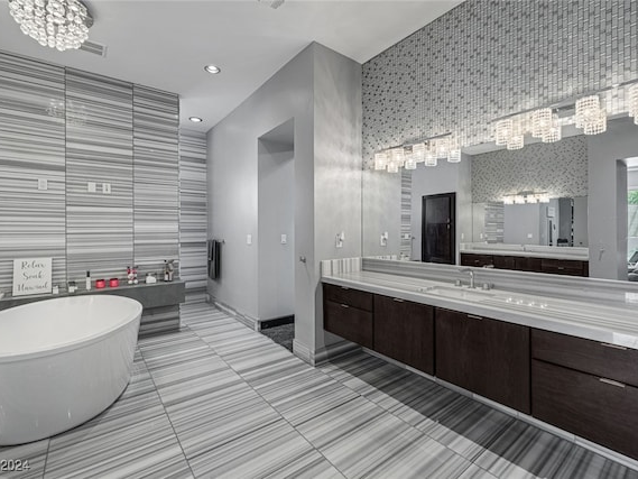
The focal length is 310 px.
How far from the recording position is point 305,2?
2419mm

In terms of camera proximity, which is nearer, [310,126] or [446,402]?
[446,402]

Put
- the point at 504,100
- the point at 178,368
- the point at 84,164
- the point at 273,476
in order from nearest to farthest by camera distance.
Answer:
the point at 273,476
the point at 504,100
the point at 178,368
the point at 84,164

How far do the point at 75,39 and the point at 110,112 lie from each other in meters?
1.42

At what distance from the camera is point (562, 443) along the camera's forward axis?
184 cm

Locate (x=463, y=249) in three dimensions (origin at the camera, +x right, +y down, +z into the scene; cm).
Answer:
(121, 8, 255)

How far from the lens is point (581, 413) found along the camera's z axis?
1.44m

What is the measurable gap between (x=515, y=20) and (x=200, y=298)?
18.1 feet

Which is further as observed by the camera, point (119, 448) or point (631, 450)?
point (119, 448)

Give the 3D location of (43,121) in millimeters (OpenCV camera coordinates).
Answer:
(-2874, -1229, 3293)

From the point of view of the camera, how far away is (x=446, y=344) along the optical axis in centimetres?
200

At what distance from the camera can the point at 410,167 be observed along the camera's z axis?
2.98 meters

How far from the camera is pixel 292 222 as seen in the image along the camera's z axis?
4.32 metres

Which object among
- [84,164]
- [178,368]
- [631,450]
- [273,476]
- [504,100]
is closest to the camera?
[631,450]

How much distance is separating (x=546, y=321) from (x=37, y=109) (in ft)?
15.5

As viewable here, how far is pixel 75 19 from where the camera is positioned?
7.52 feet

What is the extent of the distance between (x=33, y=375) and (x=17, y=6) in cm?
237

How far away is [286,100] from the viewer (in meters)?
3.34

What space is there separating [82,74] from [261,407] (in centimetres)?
396

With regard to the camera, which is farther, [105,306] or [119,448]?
[105,306]

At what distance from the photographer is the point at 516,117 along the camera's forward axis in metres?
2.17

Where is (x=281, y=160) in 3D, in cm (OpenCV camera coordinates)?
(-49, -105, 417)

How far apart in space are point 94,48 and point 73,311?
2522mm
